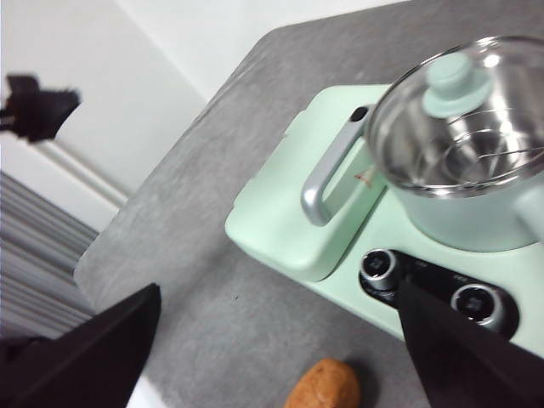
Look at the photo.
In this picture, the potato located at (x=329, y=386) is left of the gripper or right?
right
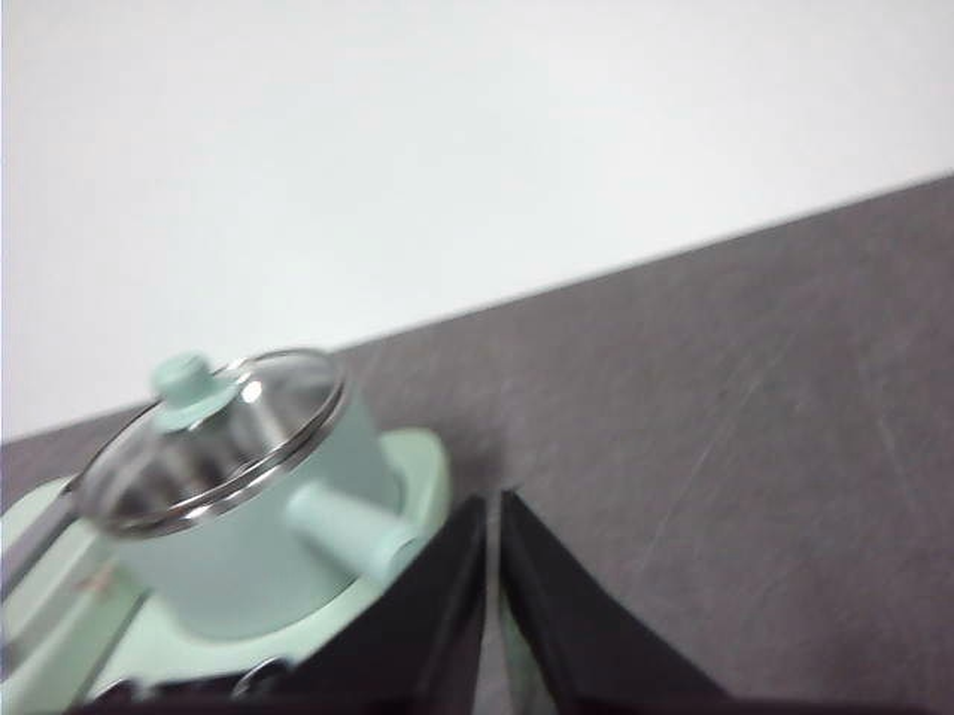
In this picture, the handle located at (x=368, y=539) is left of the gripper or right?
left
